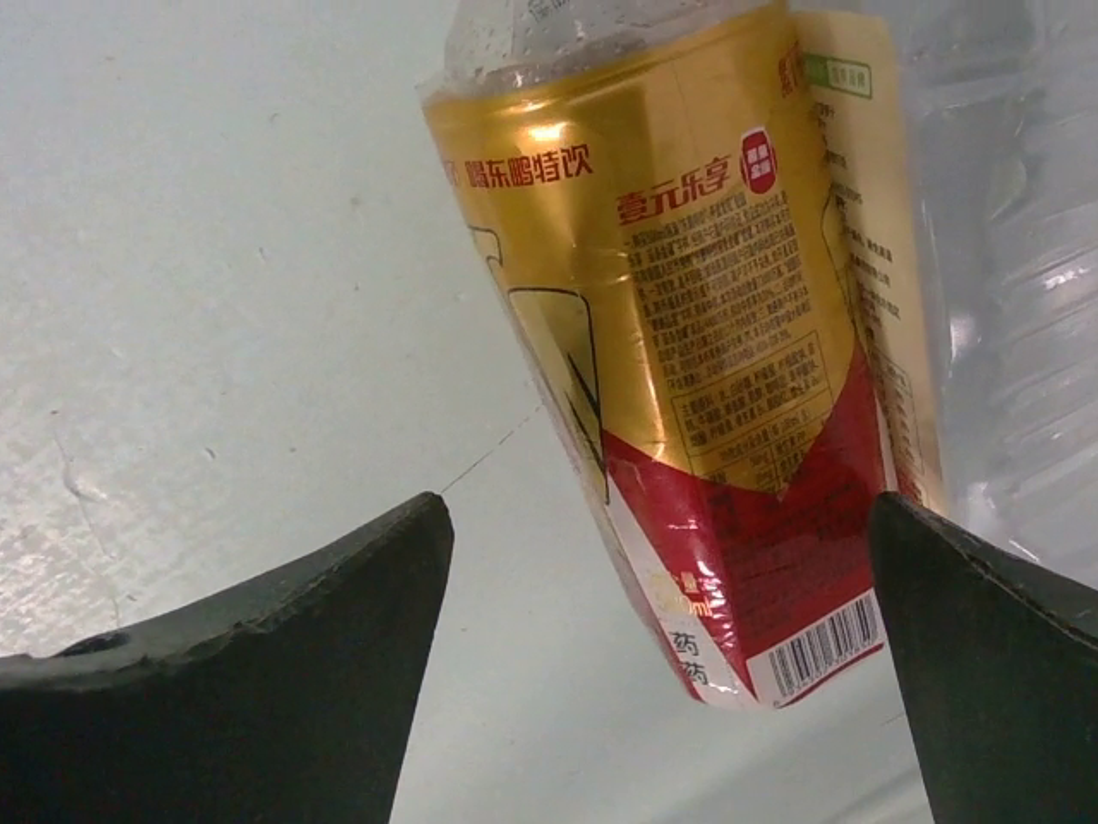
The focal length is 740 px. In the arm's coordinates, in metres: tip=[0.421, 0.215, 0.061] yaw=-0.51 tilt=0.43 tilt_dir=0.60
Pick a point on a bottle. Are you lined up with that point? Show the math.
Bottle: at (618, 112)
Going straight down, the gripper lands at: (654, 501)
Offset right in the image ~ -0.006 m
Offset up in the image ~ 0.074 m
Image right, in the arm's axes = (cos(yaw), sin(yaw)) = (cos(-0.51), sin(-0.51)) = (0.873, -0.488)
Image up, in the arm's axes = (-sin(yaw), cos(yaw)) = (0.488, 0.873)
Move = offset right * image right + offset up * image up = -0.006 * (0.873, -0.488) + 0.074 * (0.488, 0.873) = (0.031, 0.068) m
Target = tip + move = (0.421, 0.215) + (0.031, 0.068) = (0.452, 0.283) m
Length of the move = sqrt(0.031**2 + 0.068**2) = 0.075 m
Lined up (within 0.02 m)? 0.075 >= 0.02, so no
